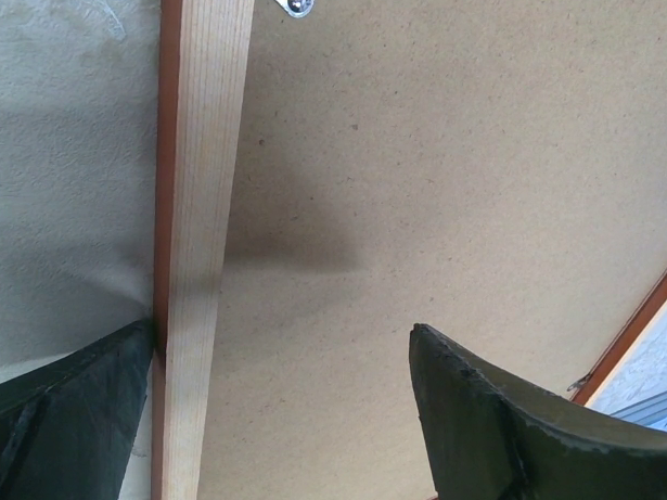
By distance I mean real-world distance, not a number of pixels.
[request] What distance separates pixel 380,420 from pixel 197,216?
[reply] 17.9 centimetres
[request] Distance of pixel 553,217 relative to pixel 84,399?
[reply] 20.4 centimetres
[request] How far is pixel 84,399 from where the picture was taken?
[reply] 9.6 centimetres
